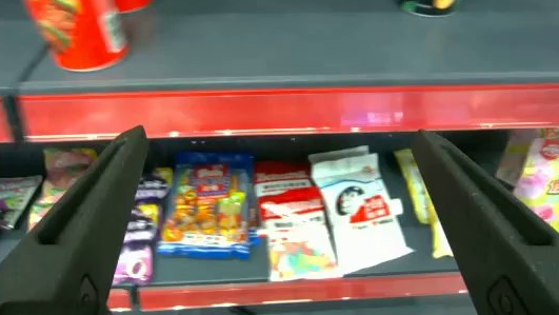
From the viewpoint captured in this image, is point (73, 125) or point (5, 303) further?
point (73, 125)

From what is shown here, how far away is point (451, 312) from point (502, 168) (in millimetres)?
454

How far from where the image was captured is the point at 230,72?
1.018 feet

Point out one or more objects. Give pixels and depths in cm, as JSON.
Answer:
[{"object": "snack bags", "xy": [204, 208], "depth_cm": 65.5}]

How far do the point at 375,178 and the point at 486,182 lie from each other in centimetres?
62.3

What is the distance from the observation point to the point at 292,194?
68.1 centimetres

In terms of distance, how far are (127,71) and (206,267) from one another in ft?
1.329

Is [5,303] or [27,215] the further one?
[27,215]

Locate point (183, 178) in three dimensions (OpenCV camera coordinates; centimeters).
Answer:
(-19.4, 4.3, 69.1)

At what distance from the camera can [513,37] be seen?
37.9 centimetres

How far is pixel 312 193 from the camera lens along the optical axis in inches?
26.84

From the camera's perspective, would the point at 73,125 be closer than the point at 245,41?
Yes

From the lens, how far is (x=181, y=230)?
0.623 metres

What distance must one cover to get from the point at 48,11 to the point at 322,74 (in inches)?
9.26

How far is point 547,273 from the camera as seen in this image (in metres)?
0.075

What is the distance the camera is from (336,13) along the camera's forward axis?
1.336 feet

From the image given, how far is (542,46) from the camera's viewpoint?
0.365 m

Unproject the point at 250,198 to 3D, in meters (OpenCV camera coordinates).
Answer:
(-0.059, 0.082, 0.688)
